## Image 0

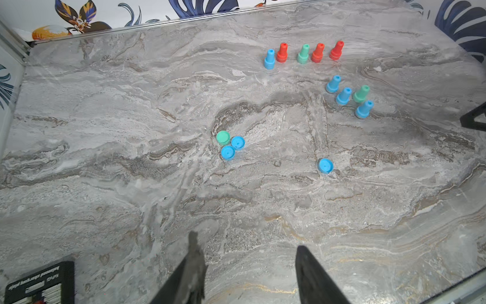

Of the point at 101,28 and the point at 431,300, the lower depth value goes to the point at 431,300.
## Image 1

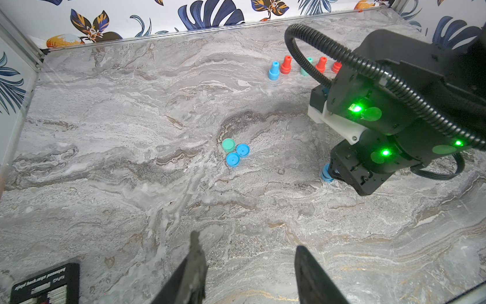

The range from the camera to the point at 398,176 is 37.1cm.
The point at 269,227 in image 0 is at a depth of 31.3cm.
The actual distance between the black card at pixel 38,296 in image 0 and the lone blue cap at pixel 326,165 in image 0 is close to 44.8cm.
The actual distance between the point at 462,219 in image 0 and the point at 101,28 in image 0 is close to 90.1cm.
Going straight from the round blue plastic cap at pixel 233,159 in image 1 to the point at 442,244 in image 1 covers 37.5cm.
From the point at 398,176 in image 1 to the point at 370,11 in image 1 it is 63.5cm.
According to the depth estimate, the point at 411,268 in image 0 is 28.9cm from the camera.
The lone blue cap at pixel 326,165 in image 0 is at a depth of 35.9cm.
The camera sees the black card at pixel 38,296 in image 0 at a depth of 26.1cm.
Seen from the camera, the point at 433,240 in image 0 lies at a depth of 30.4cm.
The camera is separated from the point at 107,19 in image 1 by 53.0cm.
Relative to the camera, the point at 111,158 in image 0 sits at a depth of 36.3cm.
